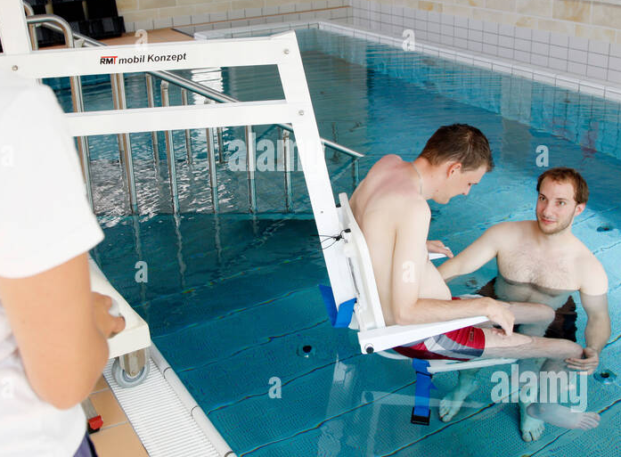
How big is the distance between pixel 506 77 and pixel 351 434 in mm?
5615

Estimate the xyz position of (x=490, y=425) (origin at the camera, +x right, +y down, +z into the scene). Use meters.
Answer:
(0.63, 0.69, 2.80)

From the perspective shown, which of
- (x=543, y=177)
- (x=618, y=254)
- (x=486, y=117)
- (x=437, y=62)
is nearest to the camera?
(x=543, y=177)

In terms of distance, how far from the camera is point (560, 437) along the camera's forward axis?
276 centimetres

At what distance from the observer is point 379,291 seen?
2579 mm

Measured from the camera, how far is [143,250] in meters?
4.22

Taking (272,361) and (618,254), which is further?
(618,254)

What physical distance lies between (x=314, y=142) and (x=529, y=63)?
6161 mm

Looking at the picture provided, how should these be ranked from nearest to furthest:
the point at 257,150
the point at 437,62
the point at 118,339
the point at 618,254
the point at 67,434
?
1. the point at 67,434
2. the point at 118,339
3. the point at 618,254
4. the point at 257,150
5. the point at 437,62

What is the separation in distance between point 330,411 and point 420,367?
387 mm

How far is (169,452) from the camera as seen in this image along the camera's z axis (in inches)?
94.4

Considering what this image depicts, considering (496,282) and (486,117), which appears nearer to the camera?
(496,282)

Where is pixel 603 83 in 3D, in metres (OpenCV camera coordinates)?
(2.58, -1.28, 6.91)

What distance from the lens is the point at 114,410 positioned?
8.56 ft

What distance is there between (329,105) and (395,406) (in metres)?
4.32

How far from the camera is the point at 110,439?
245cm

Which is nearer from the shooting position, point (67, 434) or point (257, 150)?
point (67, 434)

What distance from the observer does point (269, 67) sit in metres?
8.42

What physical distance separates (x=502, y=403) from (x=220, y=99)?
72.6 inches

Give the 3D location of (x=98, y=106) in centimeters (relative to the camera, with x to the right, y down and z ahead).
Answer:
(-195, -112, 698)

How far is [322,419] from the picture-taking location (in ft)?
9.38

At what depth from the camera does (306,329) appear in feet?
11.4

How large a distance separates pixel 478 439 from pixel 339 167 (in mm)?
2826
